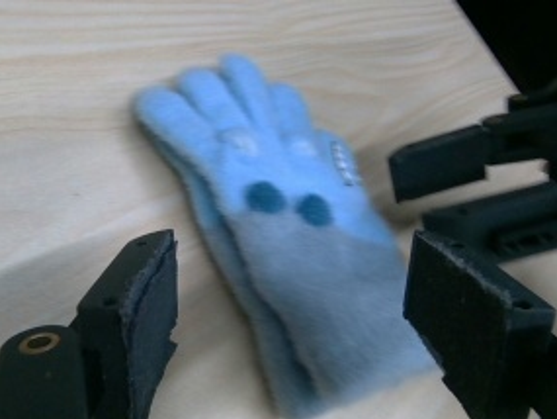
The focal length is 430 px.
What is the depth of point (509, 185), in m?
0.29
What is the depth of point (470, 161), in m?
0.18
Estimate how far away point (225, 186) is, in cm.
13.6
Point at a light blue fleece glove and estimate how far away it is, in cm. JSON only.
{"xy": [298, 235], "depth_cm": 13.6}
